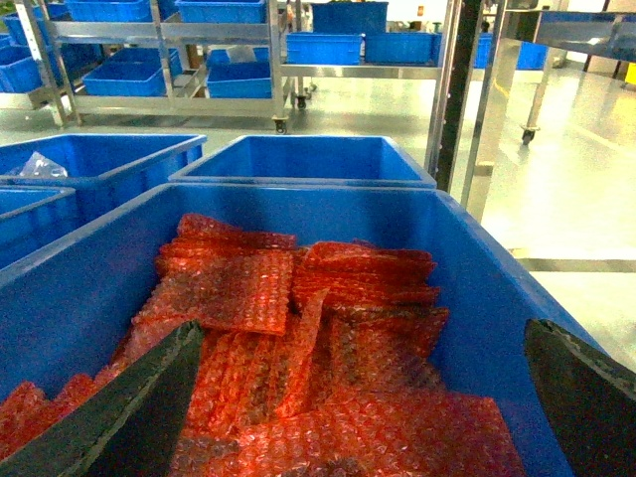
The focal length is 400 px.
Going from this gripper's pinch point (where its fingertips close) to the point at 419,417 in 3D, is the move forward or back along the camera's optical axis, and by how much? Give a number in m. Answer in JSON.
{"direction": "forward", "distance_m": 0.130}

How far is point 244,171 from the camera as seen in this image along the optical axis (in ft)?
2.815

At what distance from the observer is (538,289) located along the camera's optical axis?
246 millimetres

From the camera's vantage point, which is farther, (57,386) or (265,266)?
(265,266)

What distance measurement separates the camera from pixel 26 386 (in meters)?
0.248

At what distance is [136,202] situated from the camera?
1.354ft

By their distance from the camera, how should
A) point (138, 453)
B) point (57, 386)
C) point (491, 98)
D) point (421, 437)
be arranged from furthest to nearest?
1. point (491, 98)
2. point (57, 386)
3. point (421, 437)
4. point (138, 453)

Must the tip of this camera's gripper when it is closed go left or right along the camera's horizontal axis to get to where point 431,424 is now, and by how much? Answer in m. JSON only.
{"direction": "right", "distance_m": 0.052}

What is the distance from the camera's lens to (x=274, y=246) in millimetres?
456

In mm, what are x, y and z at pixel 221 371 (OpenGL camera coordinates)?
(-74, -89, -286)

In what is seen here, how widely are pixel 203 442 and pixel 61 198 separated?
0.360 metres

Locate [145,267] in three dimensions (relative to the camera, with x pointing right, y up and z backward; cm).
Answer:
(-18.5, -2.1, -41.3)

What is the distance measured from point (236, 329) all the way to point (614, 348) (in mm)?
927

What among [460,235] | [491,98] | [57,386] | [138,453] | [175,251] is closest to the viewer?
[138,453]

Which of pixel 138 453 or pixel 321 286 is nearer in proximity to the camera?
pixel 138 453

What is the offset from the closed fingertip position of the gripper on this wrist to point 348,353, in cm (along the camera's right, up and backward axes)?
(1.2, -6.8, -23.9)

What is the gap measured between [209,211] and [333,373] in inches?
10.94

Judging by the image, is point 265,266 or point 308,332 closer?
point 308,332

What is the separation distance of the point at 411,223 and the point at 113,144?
2.526 feet

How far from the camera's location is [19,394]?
0.792ft

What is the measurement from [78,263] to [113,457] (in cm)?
29.0

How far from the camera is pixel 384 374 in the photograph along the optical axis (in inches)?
12.69

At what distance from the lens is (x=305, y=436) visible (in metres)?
0.226

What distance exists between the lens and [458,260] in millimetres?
363

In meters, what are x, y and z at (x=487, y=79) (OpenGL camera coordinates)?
(0.280, 0.289, -0.681)

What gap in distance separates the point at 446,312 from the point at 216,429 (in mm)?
232

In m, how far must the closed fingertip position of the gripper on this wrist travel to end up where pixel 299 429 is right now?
0.157
